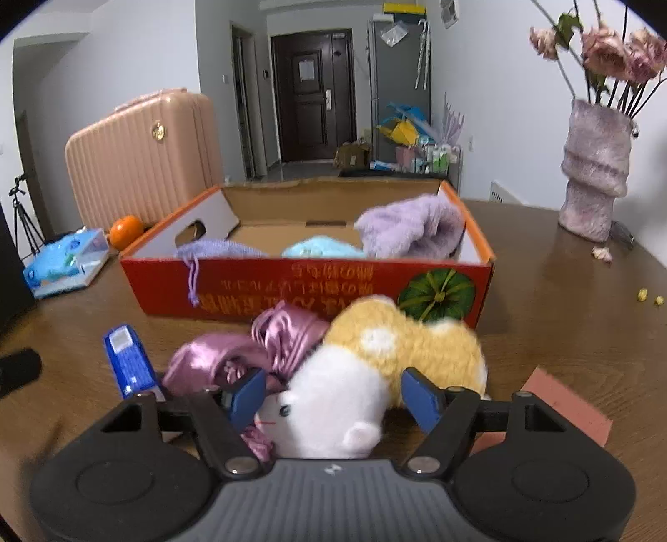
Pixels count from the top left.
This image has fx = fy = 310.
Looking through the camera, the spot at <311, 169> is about 401.2 centimetres away.
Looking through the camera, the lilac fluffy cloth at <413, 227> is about 23.2 centimetres away.
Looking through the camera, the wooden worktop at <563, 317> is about 24.9 centimetres away.
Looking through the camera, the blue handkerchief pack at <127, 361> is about 15.9 centimetres away.
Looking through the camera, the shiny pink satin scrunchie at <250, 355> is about 15.6 centimetres away.
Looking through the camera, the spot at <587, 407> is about 13.4 centimetres away.
